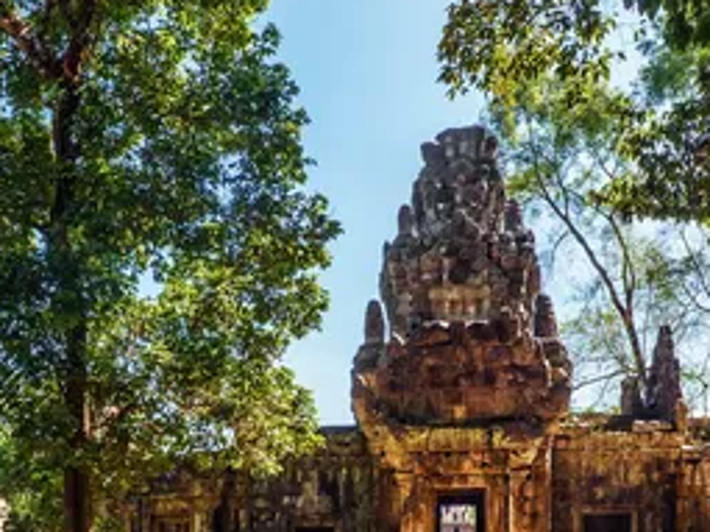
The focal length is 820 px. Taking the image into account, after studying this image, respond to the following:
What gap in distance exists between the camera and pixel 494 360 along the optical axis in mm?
15887

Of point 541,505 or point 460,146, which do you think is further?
point 460,146

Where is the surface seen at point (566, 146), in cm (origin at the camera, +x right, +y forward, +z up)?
(700, 2957, 387)

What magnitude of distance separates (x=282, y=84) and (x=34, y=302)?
4.79 m

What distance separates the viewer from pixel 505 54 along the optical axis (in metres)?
13.0

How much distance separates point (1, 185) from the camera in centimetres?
1140

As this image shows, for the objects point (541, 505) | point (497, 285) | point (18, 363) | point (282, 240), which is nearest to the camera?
point (18, 363)

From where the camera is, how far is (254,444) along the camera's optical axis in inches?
530

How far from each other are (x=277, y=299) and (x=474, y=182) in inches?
337

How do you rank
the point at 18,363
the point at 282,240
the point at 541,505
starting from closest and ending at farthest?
the point at 18,363 → the point at 282,240 → the point at 541,505

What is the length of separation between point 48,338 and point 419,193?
1146 cm

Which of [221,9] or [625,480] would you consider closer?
[221,9]

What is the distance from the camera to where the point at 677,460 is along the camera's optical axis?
63.4 feet

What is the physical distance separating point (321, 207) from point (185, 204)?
2.16 metres

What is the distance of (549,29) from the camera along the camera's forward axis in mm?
12762

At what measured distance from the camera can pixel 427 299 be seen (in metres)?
19.0

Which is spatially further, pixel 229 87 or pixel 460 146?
pixel 460 146

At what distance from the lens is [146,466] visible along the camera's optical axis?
12326mm

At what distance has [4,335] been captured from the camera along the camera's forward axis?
407 inches

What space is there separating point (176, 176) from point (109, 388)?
3256mm

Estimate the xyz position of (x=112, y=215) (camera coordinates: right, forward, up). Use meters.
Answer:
(-3.38, 11.28, 0.68)

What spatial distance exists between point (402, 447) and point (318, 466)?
4.27 m

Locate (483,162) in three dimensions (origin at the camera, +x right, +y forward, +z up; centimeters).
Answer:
(295, 2054, 234)
